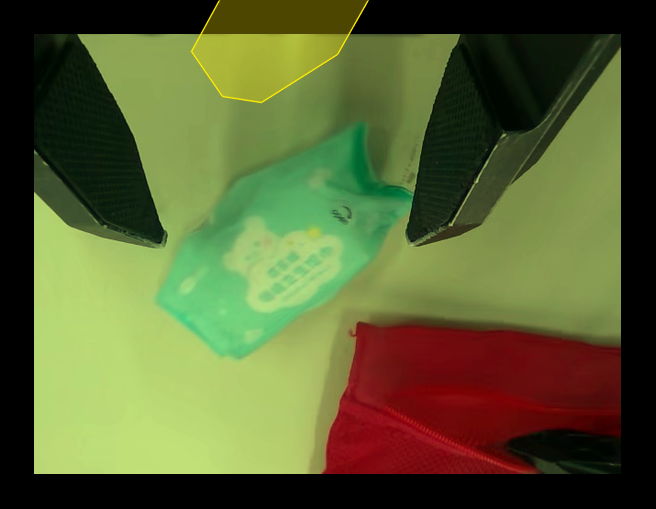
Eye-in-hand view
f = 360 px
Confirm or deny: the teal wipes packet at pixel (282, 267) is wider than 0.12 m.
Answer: nope
